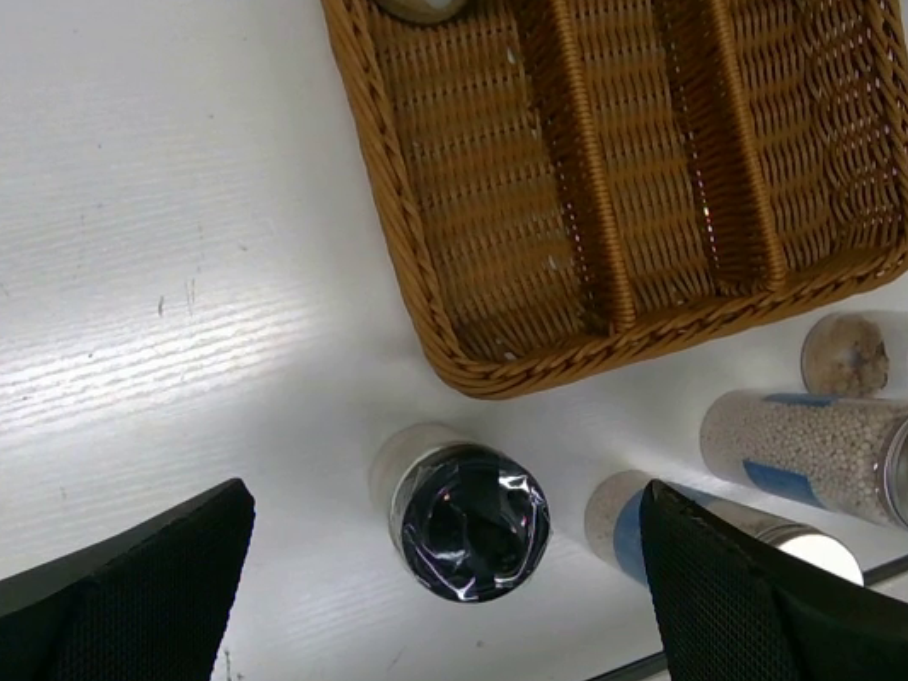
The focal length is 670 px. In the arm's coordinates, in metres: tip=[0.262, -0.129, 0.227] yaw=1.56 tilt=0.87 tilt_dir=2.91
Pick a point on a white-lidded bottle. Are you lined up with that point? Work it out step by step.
White-lidded bottle: pixel (620, 515)
Spot straight below the gripper: (354, 428)
Offset right in the image ≈ 0.138 m
Offset up in the image ≈ -0.045 m
Image right, in the arm's axes = (cos(yaw), sin(yaw)) = (cos(1.56), sin(1.56)) = (0.011, 1.000)
Image up, in the arm's axes = (-sin(yaw), cos(yaw)) = (-1.000, 0.011)
Move = offset right × image right + offset up × image up = 0.138 × (0.011, 1.000) + (-0.045) × (-1.000, 0.011) = (0.047, 0.138) m
Goal = tip + move = (0.262, -0.129) + (0.047, 0.138) = (0.309, 0.009) m
Length of the move = √(0.047² + 0.138²) = 0.146 m
Lined up (within 0.02 m)? 0.146 ≥ 0.02, so no
